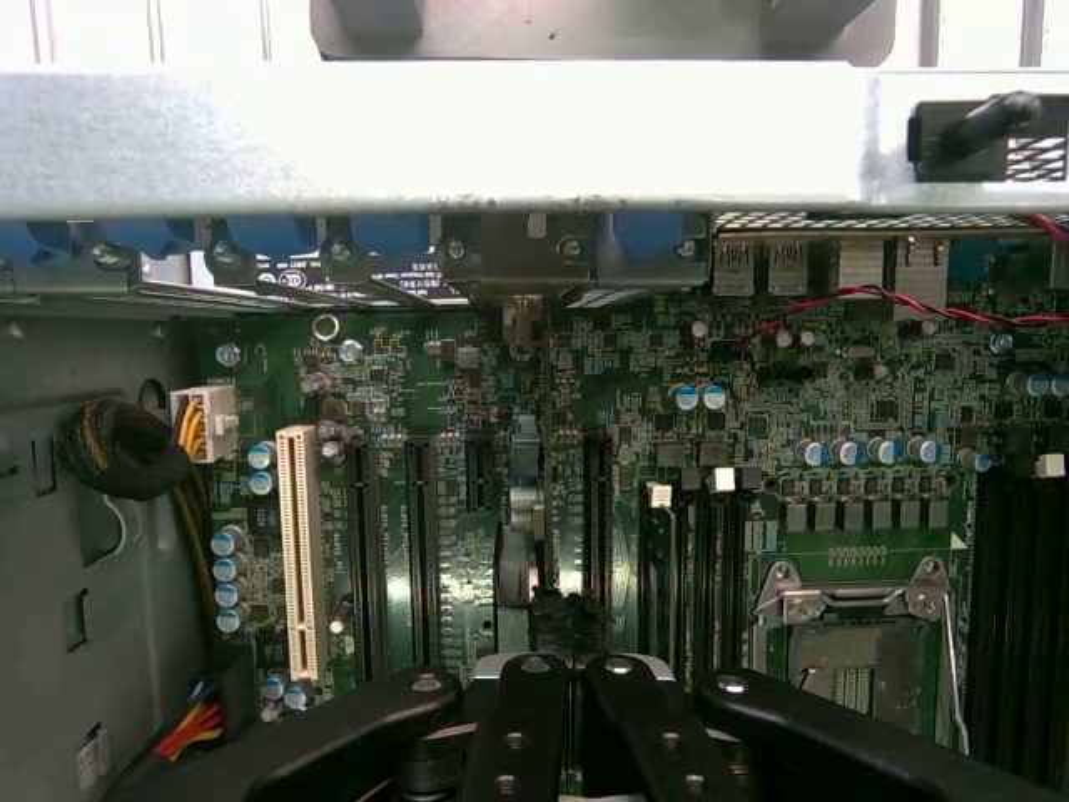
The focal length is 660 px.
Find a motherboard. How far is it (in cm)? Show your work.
Location: (704, 493)
Edges: (213, 488), (976, 518)
Span in pixels = √((976 − 213)² + (518 − 488)²) = 764 px
Physical span ≈ 27.4 cm
Distance from the camera = focal length × physical span ÷ span in pixels = 660 × 27.4 ÷ 764 = 23.7 cm
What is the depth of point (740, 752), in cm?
9.7
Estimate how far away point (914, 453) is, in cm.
23.3
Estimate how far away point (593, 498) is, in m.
0.23
